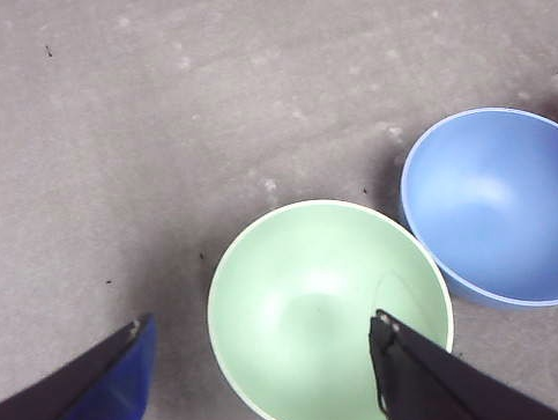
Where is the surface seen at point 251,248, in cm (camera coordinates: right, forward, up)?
(-1.9, 35.9, -2.6)

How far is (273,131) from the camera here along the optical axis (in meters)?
0.482

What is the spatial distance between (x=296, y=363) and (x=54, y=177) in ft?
0.862

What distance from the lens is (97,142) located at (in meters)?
0.472

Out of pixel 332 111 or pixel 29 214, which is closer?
pixel 29 214

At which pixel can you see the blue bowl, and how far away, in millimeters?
[515,205], 432 millimeters

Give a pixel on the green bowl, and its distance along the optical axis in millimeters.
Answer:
(330, 316), 391 millimeters

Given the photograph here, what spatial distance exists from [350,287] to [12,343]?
10.11 inches

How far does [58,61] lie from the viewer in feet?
1.694

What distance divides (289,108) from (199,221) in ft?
0.466

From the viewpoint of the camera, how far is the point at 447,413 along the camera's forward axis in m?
0.092

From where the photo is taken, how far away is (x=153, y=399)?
372mm

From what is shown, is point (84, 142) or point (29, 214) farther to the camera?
point (84, 142)

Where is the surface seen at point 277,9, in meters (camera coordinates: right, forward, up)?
(-0.001, 0.553, 0.208)

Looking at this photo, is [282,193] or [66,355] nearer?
[66,355]

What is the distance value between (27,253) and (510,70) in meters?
0.470

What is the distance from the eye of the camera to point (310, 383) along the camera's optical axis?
0.359 meters

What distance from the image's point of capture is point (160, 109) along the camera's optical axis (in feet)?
1.611

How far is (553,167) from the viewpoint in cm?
40.9
